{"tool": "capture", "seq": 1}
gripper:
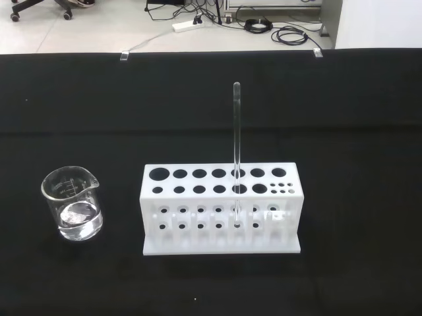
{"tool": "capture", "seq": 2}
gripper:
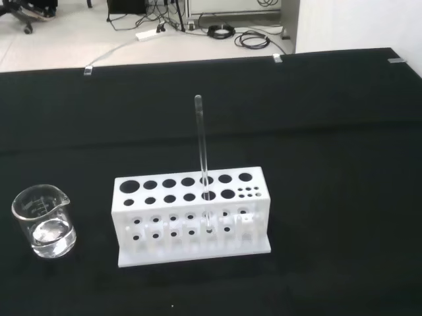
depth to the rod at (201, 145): 54.7 cm.
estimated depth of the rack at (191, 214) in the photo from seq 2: 59.0 cm.
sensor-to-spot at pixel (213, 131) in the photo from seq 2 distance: 85.4 cm.
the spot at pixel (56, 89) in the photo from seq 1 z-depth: 92.7 cm.
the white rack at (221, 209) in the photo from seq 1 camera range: 56.8 cm.
